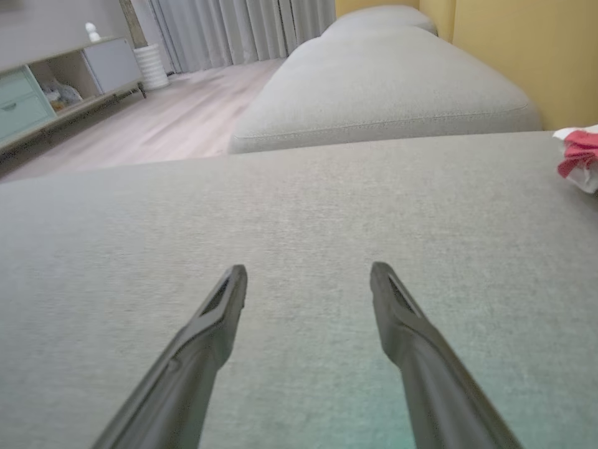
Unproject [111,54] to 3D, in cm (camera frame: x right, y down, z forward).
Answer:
(-142.9, -129.6, 241.9)

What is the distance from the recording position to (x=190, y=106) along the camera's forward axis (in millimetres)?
2253

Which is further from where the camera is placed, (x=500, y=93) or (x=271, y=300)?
(x=500, y=93)

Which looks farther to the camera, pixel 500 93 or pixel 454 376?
pixel 500 93

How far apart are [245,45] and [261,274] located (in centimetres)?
377.0

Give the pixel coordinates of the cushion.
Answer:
[309,199]

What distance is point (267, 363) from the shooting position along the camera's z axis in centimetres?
14.4

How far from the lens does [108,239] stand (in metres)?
0.253

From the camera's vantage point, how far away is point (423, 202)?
22.6 centimetres

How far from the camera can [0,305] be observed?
0.212 metres

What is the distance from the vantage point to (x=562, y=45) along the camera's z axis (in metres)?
0.476

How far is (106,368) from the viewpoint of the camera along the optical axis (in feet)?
0.514

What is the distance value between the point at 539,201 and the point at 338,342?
0.583 ft

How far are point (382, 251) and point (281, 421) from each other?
112 mm

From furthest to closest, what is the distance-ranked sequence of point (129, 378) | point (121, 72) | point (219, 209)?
1. point (121, 72)
2. point (219, 209)
3. point (129, 378)

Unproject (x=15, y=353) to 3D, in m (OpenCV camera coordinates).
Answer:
(-0.171, 0.077, 0.176)

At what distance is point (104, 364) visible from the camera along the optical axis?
0.520 ft

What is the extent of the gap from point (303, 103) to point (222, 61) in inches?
134.74
